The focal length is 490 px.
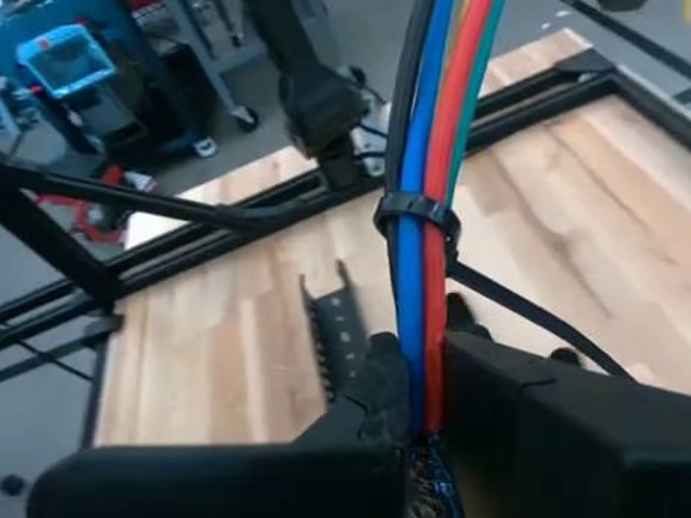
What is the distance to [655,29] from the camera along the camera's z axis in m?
2.029

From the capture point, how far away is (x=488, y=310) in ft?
1.546

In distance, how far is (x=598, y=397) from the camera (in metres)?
0.055

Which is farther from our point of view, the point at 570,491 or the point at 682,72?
the point at 682,72

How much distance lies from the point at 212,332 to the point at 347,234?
7.90 inches

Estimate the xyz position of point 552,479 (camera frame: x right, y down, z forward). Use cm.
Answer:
(2.2, 2.4, 5.1)

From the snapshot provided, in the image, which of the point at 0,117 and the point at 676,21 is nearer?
the point at 676,21

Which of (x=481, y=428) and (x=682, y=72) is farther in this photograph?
(x=682, y=72)

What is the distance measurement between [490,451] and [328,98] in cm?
52.1

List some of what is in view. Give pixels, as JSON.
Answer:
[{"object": "cables", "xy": [428, 143]}]

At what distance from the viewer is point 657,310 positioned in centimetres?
41.2

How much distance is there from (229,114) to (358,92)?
2312 millimetres

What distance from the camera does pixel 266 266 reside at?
2.057 ft

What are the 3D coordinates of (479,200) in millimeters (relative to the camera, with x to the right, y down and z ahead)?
(160, -70, 570)

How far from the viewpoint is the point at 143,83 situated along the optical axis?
2433 mm

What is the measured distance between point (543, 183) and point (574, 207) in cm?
5.4

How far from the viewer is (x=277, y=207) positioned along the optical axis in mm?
657

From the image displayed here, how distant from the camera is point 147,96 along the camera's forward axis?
249.4 centimetres
